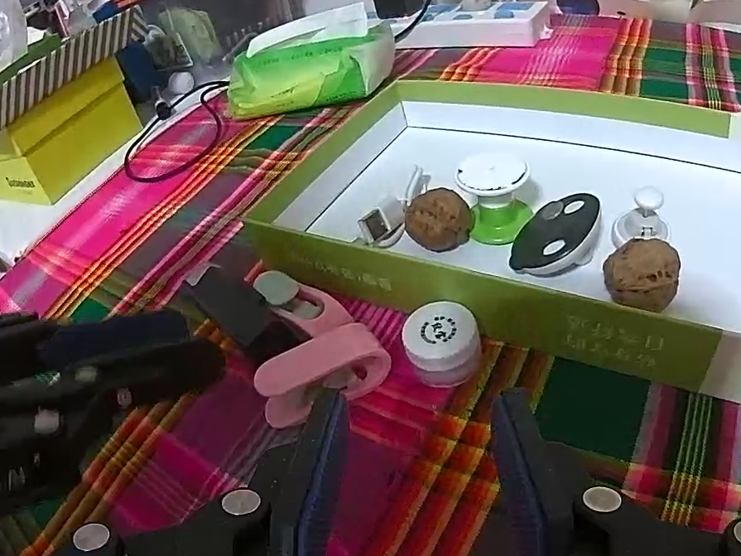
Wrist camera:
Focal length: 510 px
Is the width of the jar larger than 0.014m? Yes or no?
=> yes
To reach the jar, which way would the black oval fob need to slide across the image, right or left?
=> left
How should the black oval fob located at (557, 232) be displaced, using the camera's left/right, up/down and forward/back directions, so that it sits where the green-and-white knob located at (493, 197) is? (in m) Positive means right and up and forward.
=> [-0.024, 0.016, 0.017]
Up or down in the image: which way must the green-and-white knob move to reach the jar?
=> down
